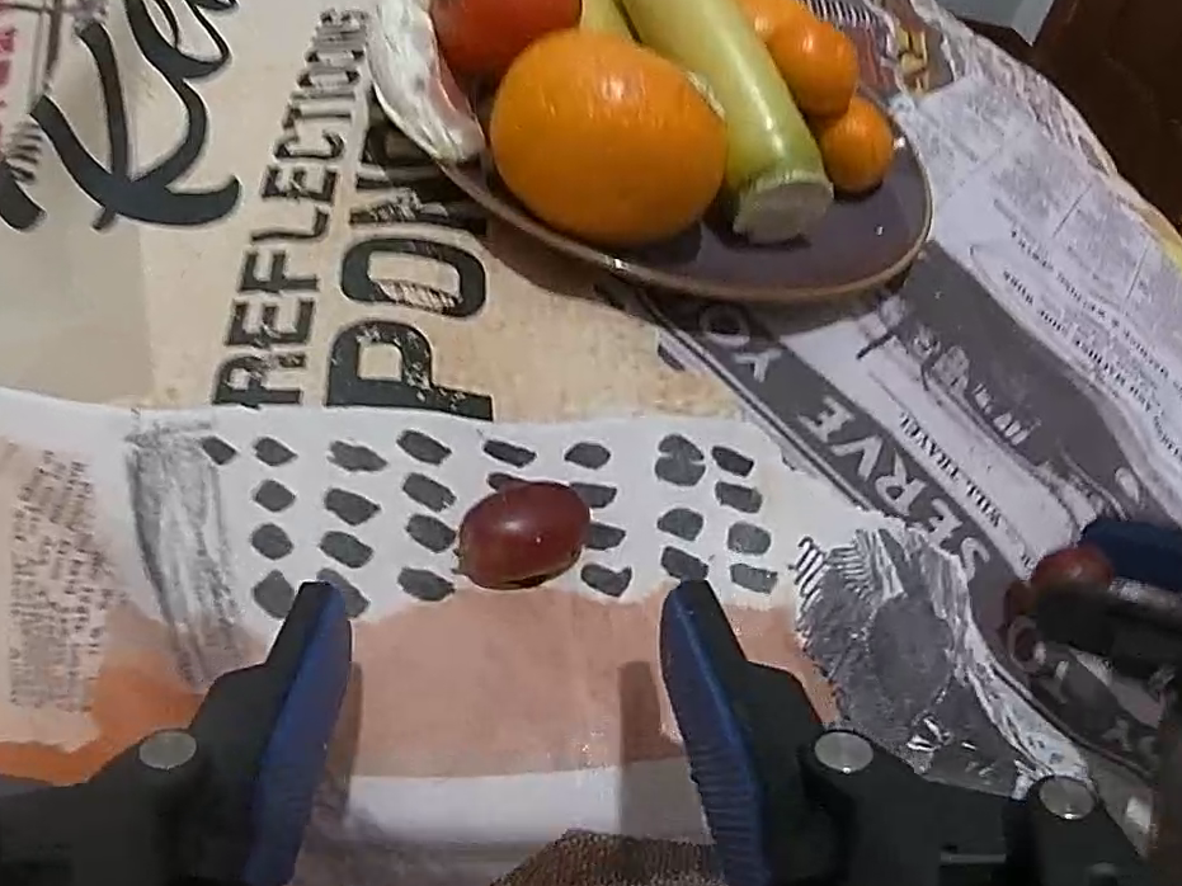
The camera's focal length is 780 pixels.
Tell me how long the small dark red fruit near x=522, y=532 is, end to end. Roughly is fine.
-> 3 cm
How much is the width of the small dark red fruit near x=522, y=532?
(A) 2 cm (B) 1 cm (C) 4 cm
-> (A) 2 cm
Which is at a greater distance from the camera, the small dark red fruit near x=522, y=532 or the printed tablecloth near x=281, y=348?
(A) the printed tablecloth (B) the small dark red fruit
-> (A) the printed tablecloth
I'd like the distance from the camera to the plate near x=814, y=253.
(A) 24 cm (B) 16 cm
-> (A) 24 cm
